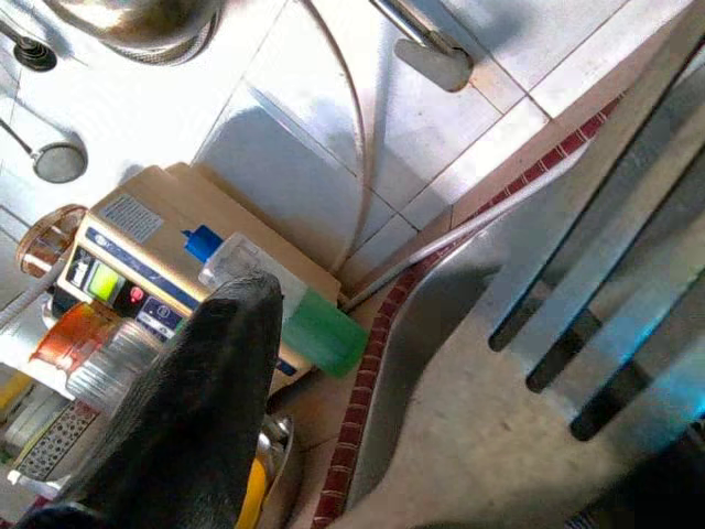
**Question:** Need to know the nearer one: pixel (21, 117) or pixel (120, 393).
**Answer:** pixel (120, 393)

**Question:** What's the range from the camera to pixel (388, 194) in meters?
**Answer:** 0.525 m

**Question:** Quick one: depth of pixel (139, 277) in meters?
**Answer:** 0.440 m

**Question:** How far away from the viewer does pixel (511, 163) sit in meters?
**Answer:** 0.448 m

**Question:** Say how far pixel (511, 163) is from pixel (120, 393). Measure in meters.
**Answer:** 0.470 m

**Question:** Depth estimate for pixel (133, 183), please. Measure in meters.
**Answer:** 0.456 m

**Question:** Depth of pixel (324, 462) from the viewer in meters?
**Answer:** 0.353 m

